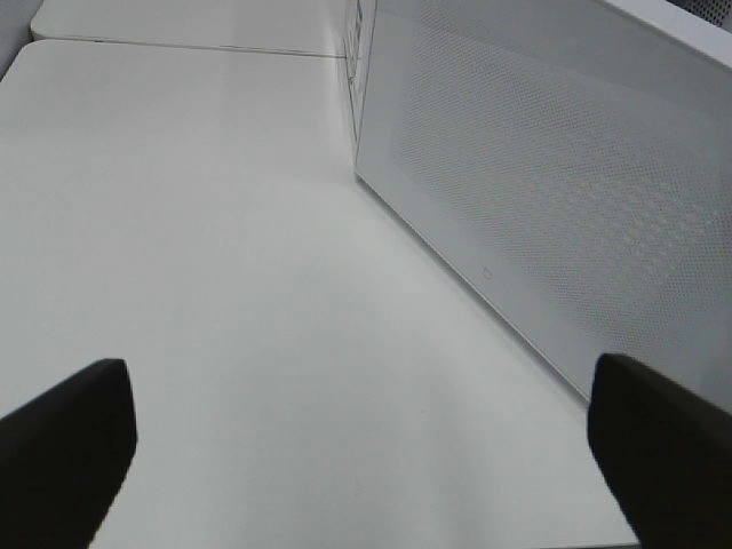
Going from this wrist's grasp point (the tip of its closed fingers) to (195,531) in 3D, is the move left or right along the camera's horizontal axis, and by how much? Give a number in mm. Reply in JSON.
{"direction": "left", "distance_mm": 96}

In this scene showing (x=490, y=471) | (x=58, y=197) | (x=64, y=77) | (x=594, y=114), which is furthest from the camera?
(x=64, y=77)

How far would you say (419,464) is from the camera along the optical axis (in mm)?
365

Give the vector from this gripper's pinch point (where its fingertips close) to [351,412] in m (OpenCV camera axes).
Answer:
(-0.008, 0.079, 0.263)

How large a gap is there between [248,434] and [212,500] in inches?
1.74

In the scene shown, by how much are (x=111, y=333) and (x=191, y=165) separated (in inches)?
7.50

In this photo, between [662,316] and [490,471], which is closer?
[662,316]

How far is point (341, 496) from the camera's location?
34.6cm

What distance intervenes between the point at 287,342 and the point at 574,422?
210mm

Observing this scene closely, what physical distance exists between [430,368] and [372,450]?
0.08 meters

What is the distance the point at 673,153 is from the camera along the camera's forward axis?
28.1 centimetres

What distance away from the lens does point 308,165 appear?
1.806ft

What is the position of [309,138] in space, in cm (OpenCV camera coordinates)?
(-5.6, -11.4, 57.9)

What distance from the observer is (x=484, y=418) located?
1.281 ft

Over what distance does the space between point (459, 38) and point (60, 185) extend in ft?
1.19

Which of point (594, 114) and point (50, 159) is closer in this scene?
point (594, 114)

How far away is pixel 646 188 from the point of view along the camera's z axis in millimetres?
300

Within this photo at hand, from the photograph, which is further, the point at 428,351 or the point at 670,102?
the point at 428,351

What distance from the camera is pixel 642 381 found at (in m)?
0.10

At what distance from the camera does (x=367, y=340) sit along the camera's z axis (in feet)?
1.39

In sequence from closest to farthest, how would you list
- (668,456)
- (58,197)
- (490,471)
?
(668,456)
(490,471)
(58,197)

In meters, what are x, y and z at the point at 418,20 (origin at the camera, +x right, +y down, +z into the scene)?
(0.037, -0.158, 0.392)

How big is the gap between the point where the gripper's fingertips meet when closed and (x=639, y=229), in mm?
248

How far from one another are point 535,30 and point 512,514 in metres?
0.29

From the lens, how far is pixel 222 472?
34.9 centimetres

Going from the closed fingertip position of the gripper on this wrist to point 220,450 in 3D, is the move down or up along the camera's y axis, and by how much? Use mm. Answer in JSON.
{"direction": "down", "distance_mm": 95}

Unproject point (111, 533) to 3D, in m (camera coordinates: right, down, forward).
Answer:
(-0.142, 0.159, 0.320)
